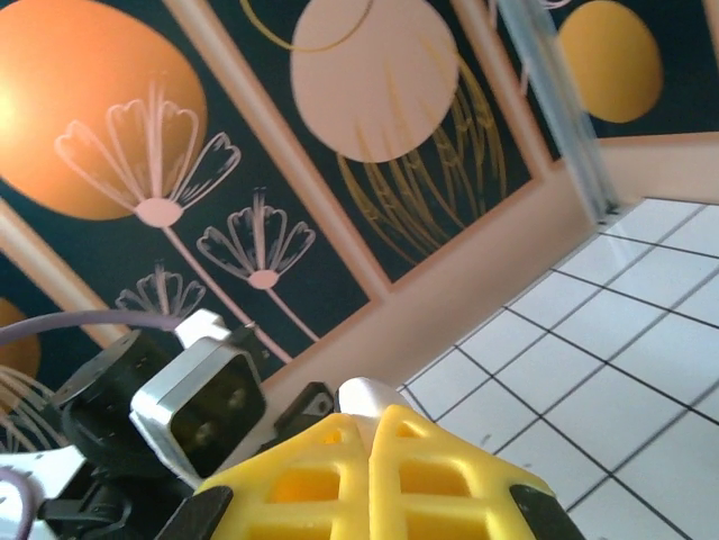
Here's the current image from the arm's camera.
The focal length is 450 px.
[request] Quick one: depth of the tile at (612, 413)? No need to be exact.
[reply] About 46 cm.
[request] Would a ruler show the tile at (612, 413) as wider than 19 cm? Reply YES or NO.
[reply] NO
